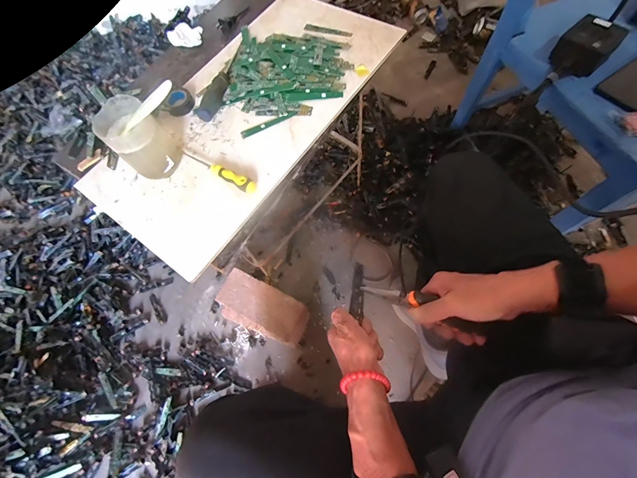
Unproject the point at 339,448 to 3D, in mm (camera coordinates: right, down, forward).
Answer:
(26, 257, 374)

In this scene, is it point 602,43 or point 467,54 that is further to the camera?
point 467,54

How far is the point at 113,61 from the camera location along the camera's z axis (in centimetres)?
117.6

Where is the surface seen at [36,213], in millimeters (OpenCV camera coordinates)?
(-920, -84, 992)

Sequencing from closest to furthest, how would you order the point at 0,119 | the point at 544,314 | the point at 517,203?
the point at 544,314, the point at 517,203, the point at 0,119

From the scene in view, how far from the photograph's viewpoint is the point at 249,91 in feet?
1.779

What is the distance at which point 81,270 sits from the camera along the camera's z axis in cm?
88.1

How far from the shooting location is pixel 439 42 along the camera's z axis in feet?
3.546

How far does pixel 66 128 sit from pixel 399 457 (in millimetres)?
1474

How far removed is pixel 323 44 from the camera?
56.7 cm

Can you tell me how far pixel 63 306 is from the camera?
2.702 feet

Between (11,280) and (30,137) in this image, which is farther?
(30,137)

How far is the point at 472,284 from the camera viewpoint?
33.7cm

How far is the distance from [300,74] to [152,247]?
38.2 cm

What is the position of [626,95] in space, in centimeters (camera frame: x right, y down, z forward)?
(54.0, -25.1, 53.4)

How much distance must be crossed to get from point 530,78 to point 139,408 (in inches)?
44.36

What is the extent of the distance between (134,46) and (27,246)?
0.824m

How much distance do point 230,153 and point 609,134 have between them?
1.925 ft

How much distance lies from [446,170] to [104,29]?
146.1cm

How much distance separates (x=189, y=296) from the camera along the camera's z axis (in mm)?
874

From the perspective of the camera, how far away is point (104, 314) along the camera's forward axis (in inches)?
32.76

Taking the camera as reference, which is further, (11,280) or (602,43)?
(11,280)

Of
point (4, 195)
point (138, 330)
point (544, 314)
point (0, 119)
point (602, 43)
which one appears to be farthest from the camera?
point (0, 119)
